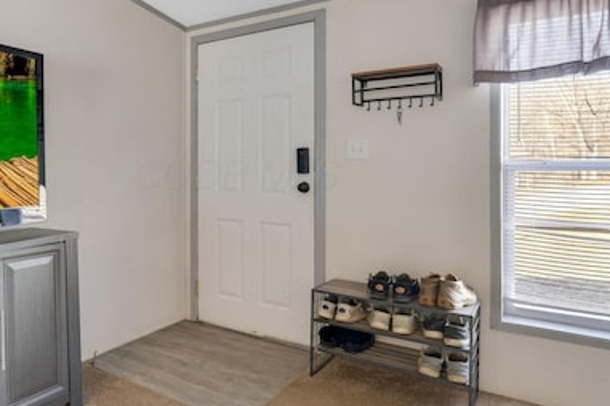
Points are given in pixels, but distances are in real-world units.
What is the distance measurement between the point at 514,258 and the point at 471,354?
0.57 metres

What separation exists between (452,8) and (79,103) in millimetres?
2117

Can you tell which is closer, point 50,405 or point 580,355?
point 50,405

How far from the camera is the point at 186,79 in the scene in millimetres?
3320

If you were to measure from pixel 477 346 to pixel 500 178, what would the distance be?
0.86m

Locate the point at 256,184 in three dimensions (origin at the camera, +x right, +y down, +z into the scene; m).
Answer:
(-0.34, -0.13, 3.14)

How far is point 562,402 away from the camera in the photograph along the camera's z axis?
2.46 m

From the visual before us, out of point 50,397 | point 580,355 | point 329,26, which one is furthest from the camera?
point 329,26

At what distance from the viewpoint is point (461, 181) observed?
257cm

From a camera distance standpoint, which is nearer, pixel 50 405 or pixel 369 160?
pixel 50 405

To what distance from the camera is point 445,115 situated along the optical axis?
2584 millimetres

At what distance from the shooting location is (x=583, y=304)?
2.47 metres

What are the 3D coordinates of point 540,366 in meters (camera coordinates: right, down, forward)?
(1.11, 0.78, 2.49)

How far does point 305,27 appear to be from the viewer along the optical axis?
9.55ft

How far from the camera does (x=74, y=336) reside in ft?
6.89

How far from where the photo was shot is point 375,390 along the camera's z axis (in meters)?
2.55

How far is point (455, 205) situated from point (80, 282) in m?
2.13

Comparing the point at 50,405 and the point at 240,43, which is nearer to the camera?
the point at 50,405

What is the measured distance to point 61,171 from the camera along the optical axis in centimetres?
242

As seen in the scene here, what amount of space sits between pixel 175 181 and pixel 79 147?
88cm

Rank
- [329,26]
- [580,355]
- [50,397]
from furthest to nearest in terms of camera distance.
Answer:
[329,26]
[580,355]
[50,397]

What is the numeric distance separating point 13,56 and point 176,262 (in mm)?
1843

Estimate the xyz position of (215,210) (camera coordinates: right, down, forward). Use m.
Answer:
(-0.66, 0.05, 3.31)
